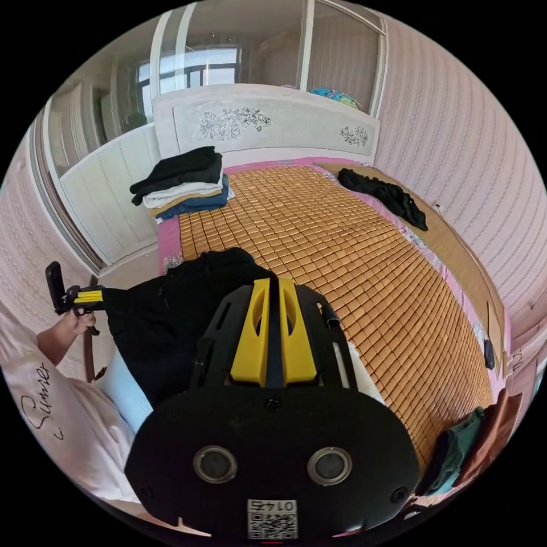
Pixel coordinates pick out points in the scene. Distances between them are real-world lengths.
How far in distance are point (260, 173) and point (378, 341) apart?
1.03 meters

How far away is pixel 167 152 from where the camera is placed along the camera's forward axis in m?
0.64

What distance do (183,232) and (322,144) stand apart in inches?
51.84

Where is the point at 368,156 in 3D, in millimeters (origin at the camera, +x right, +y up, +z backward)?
(1039, 1361, -1298)

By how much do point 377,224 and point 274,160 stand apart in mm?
876

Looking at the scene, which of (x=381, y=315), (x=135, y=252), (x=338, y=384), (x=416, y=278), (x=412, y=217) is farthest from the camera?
(x=135, y=252)

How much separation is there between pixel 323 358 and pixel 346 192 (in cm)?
102.6

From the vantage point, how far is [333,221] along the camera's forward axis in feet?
2.04

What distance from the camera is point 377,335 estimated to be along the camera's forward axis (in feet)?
1.21

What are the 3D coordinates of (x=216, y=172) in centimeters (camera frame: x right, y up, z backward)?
(-21.7, 39.5, -49.9)

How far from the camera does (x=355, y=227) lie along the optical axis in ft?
2.03

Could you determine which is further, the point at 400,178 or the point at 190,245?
the point at 400,178

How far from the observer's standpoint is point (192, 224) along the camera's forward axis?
55.9 centimetres

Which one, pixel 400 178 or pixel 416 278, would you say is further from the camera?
pixel 400 178

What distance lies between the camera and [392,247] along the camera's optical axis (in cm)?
58.4

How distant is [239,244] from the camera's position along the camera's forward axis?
1.665 feet

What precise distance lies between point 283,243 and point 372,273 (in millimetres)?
320

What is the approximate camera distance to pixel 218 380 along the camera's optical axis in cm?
5.5

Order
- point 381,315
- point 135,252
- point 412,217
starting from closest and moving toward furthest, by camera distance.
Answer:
point 381,315
point 412,217
point 135,252

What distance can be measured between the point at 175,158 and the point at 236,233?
0.50m

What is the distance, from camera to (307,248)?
51.5 cm

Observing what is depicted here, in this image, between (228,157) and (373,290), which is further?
(228,157)

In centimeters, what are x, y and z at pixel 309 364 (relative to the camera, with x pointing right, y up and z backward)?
(1.5, -3.6, -6.2)
